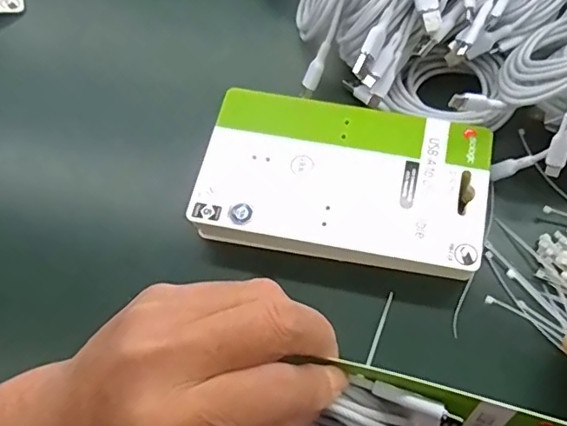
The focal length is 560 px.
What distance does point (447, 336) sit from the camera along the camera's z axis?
0.330 m

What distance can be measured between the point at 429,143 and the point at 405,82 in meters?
0.068

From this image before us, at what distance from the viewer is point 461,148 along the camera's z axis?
0.350m

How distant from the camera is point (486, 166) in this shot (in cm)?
34.4

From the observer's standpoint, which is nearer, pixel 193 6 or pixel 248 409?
pixel 248 409

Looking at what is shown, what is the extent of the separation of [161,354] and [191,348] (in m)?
0.010

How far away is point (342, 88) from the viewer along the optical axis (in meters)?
0.409

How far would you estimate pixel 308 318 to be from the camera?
22.0 cm

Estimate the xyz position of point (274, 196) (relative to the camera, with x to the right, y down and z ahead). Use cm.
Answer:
(-0.5, -1.1, 35.4)

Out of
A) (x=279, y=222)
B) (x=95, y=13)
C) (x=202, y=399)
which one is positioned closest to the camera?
(x=202, y=399)

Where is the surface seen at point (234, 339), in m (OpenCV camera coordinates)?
(-0.018, 0.046, 0.209)

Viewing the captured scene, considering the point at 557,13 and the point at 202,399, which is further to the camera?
the point at 557,13

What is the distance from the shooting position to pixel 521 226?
0.369 m

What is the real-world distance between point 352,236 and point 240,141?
0.097 m

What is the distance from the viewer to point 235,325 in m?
0.211

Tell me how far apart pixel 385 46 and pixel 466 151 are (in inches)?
3.36

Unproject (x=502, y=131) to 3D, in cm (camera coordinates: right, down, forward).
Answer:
(15.7, -5.8, 38.8)

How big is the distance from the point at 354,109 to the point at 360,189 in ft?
0.190

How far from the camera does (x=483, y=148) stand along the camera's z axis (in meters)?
0.350

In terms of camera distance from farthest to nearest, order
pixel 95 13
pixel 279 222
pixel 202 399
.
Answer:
pixel 95 13 → pixel 279 222 → pixel 202 399

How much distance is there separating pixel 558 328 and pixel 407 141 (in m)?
0.149

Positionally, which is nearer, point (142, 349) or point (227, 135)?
point (142, 349)

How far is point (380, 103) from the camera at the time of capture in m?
0.378
